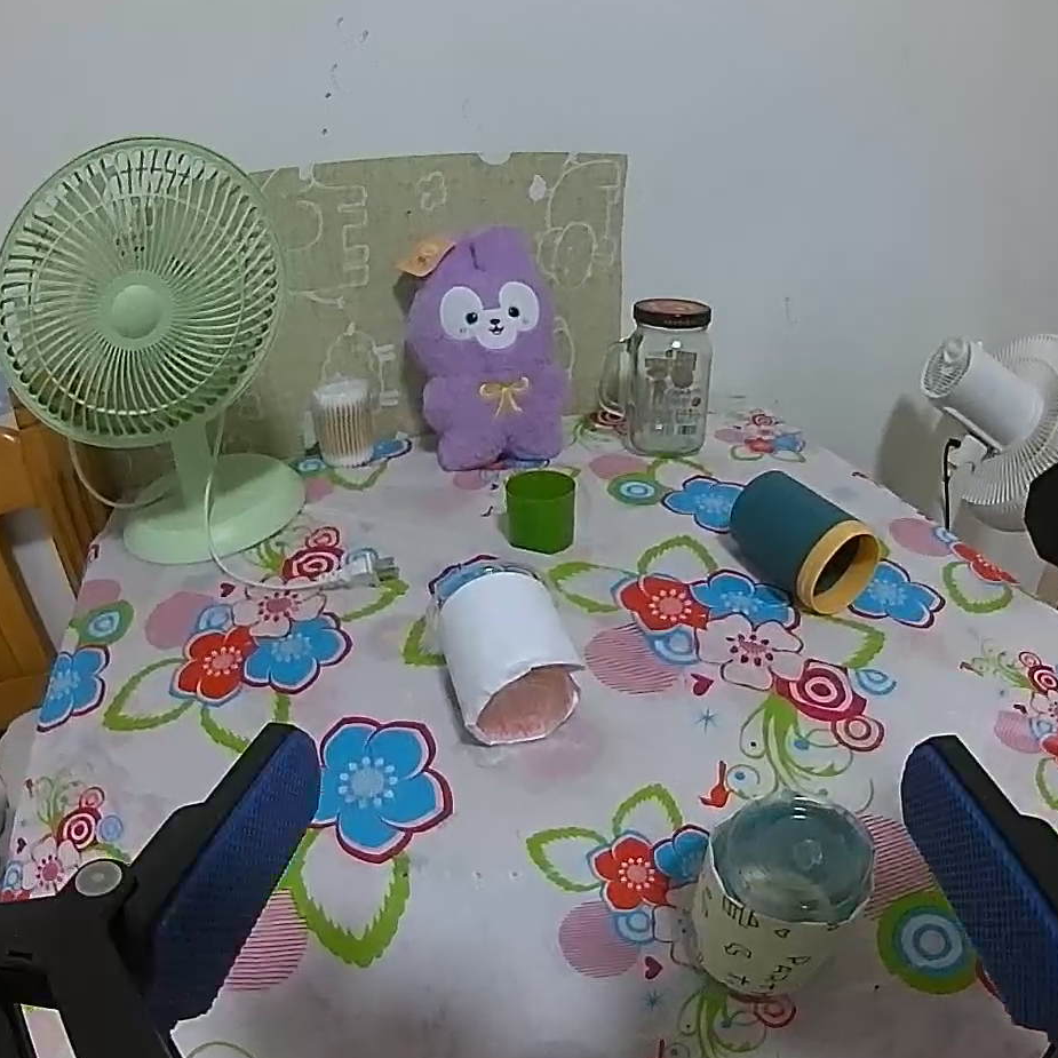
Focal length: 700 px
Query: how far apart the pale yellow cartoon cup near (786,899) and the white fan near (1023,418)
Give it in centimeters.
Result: Approximately 81.2 cm
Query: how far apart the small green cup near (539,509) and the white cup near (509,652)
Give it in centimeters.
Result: Approximately 18.1 cm
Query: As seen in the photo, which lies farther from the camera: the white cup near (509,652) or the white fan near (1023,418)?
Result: The white fan
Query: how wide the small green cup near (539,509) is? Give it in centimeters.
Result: Approximately 5.2 cm
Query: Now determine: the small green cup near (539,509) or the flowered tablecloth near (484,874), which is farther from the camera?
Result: The small green cup
